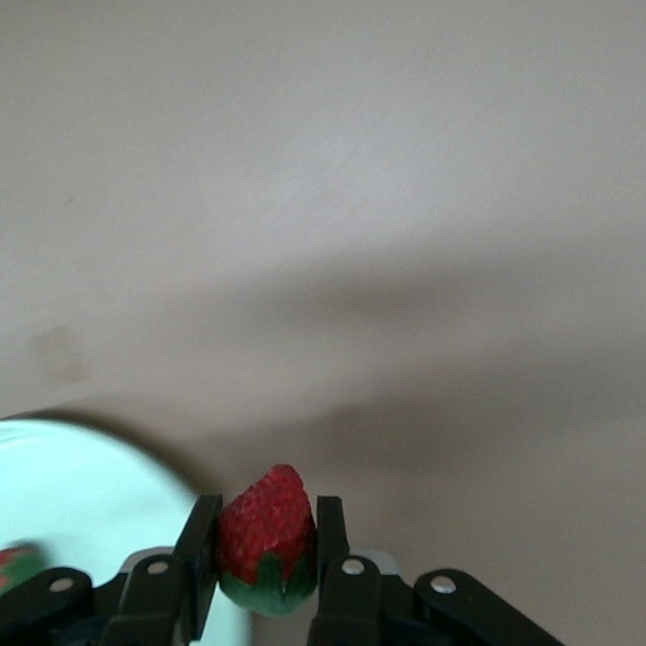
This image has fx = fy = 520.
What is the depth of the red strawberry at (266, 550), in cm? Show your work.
Actual span ≈ 3.8 cm
Edges: (266, 473), (266, 615)
Span in pixels = 615 − 473 = 142 px
Distance = focal length × actual span ÷ span in pixels = 520 × 3.8 ÷ 142 = 13.9 cm
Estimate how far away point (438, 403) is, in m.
0.239
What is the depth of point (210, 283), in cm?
24.2
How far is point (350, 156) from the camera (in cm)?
22.5
